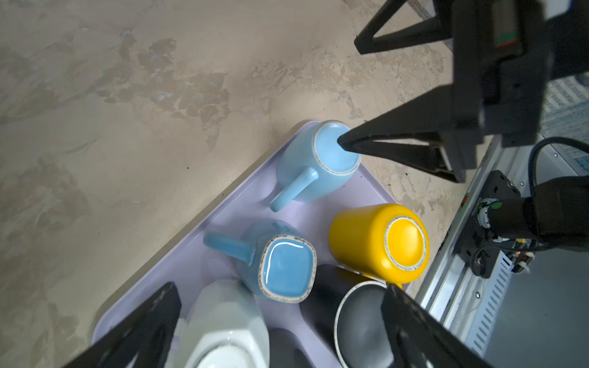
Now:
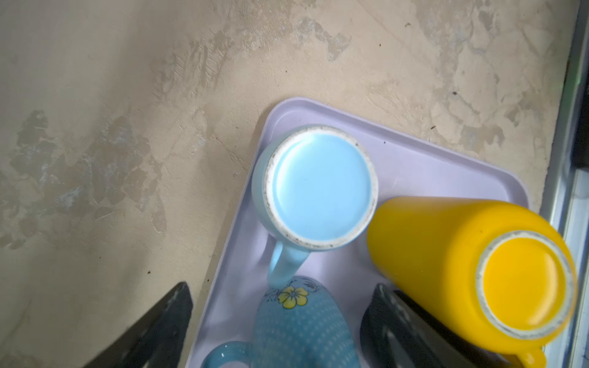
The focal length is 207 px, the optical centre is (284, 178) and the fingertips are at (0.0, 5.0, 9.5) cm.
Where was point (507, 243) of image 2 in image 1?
[397, 221]
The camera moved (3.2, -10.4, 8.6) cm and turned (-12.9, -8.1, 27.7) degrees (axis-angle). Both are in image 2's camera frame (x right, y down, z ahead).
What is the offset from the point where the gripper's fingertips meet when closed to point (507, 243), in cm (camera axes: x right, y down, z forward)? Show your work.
Same point in image 1: (397, 221)
Lens distortion: small
With the camera's turn undone = (397, 221) rotated by (12.9, 8.1, -27.7) degrees = (435, 107)
Parallax in y = 107 - 243 = -136 px
Pixels from centre = 107 - 178 = -71 px
Depth = (focal length × move down - pixels from centre × move ahead) / parallax = (207 × (-10.4) - (-71) × 8.6) / (-136) = (-2152.8 - (-610.6)) / (-136) = -1542.2 / (-136) = 11.3 cm
Right of the camera ≈ 12.2 cm
Down from the camera ≈ 3.3 cm
Offset = (right, down, depth) - fingertips = (12.2, 3.3, 11.3) - (0.0, 5.0, 9.5) = (12.2, -1.7, 1.8) cm
Would closing now pinch that exact spot? no
